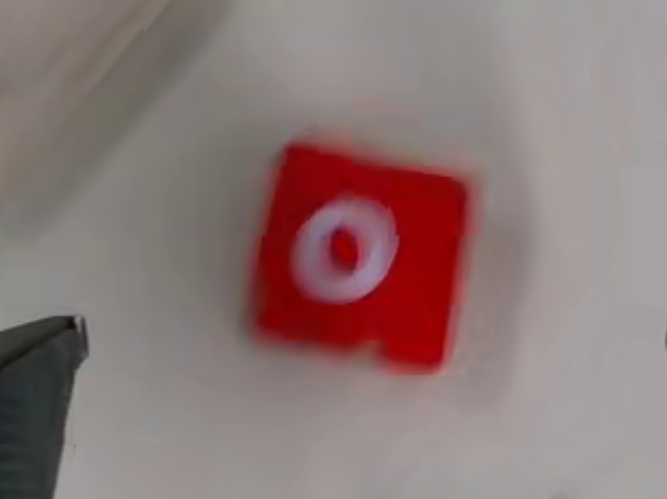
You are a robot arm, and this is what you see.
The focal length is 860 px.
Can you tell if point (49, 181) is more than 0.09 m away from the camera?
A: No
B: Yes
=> B: Yes
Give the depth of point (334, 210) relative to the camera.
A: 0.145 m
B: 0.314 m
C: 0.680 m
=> A: 0.145 m
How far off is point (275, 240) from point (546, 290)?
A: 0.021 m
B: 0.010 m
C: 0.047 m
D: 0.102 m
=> C: 0.047 m
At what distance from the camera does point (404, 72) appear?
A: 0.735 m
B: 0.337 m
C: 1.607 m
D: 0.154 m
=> D: 0.154 m
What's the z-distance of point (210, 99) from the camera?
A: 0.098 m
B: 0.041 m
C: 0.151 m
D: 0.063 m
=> C: 0.151 m
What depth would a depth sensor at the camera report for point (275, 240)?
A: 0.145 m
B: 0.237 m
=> A: 0.145 m
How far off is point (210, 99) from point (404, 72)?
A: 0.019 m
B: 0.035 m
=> B: 0.035 m
